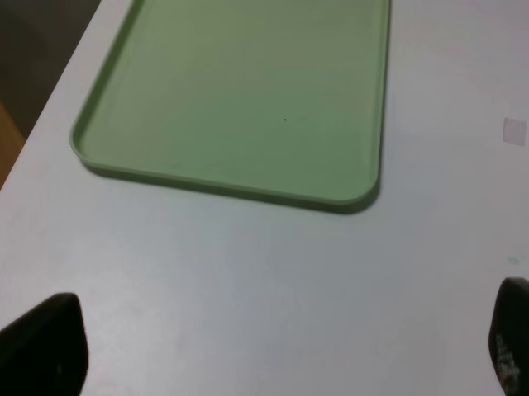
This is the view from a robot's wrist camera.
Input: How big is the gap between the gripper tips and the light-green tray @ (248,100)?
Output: 351 millimetres.
